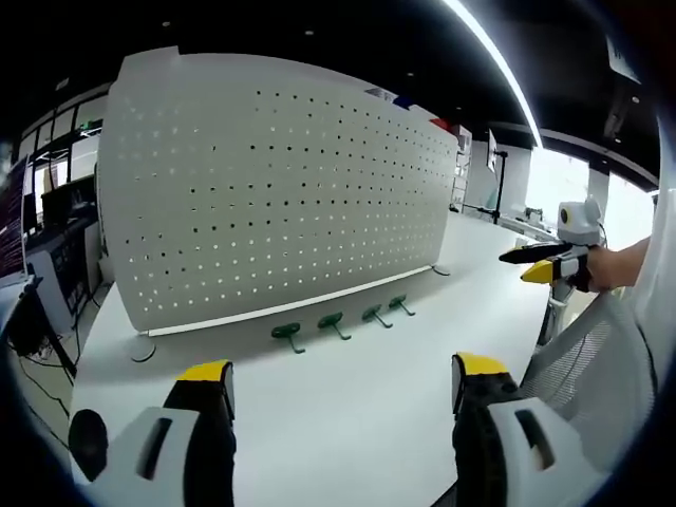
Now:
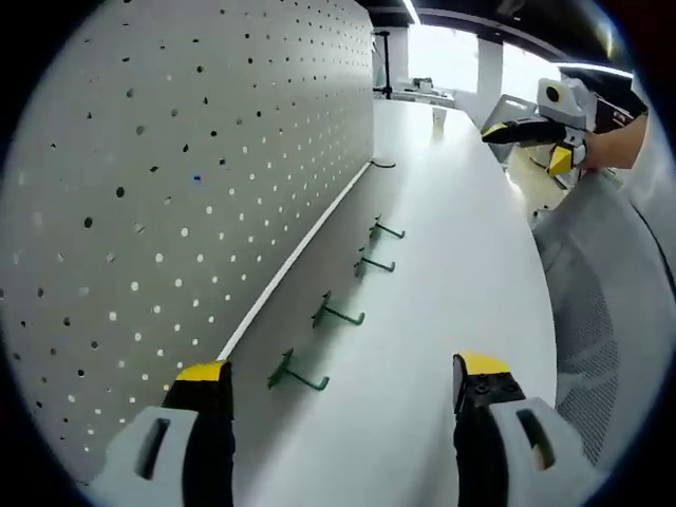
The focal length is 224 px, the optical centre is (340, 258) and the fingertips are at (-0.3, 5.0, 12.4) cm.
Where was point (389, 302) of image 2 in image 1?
[372, 340]
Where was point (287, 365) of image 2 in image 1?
[291, 333]
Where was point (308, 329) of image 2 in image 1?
[316, 326]
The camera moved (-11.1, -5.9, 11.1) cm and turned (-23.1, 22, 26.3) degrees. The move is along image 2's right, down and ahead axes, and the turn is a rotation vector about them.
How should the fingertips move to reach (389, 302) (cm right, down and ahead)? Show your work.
Same point in image 1: (372, 340)
Lens distortion: small
Corrected for the turn = (372, 340) rotated by (23.1, -22, -26.3) degrees = (299, 246)
Shift in x = 299 - 389 = -90 px
Pixels from centre = 299 - 340 = -41 px
Depth = (focal length × move right - pixels from centre × move ahead) / shift = (224 × (-11.1) - (-41) × 11.1) / (-90) = (-2486.4 - (-455.1)) / (-90) = -2031.3 / (-90) = 22.6 cm
Right of the camera = (x - centre x) × depth / focal length = (389 - 340) × 22.6 / 224 = 4.9 cm
Down from the camera = (y - centre y) × depth / focal length = (302 - 258) × 22.6 / 224 = 4.4 cm
Offset = (right, down, depth) - fingertips = (4.9, 4.4, 22.6) - (-0.3, 5.0, 12.4) = (5.2, -0.6, 10.2) cm
Is that point where the fingertips would close? no
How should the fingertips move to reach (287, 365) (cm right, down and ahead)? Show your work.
Same point in image 1: (291, 333)
Lens distortion: small
Corrected for the turn = (291, 333) rotated by (23.1, -22, -26.3) degrees = (220, 281)
Shift in y = 281 - 365 = -84 px
Pixels from centre = 281 - 258 = 23 px
Depth = (focal length × move down - pixels from centre × move ahead) / shift = (224 × (-5.9) - 23 × 11.1) / (-84) = (-1321.6 - 255.3) / (-84) = -1576.9 / (-84) = 18.8 cm
Right of the camera ≈ -5.0 cm
Down from the camera ≈ 10.0 cm
Offset = (right, down, depth) - fingertips = (-5.0, 10.0, 18.8) - (-0.3, 5.0, 12.4) = (-4.7, 5.0, 6.4) cm
Is that point where the fingertips would close? no
